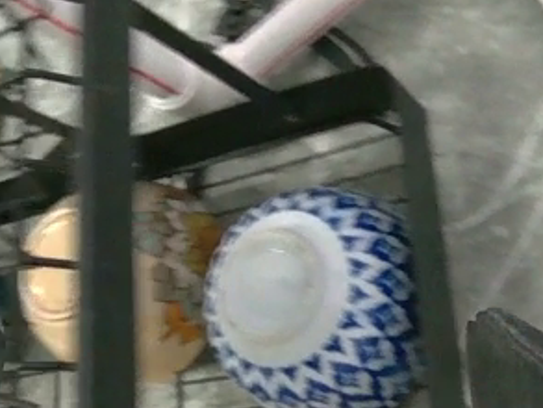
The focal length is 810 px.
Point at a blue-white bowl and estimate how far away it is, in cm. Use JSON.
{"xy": [312, 323], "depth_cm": 33.5}
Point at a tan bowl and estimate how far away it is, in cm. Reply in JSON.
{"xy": [176, 227], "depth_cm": 40.9}
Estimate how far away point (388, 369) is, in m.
0.341
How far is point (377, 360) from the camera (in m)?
0.337
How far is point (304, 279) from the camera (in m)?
0.337
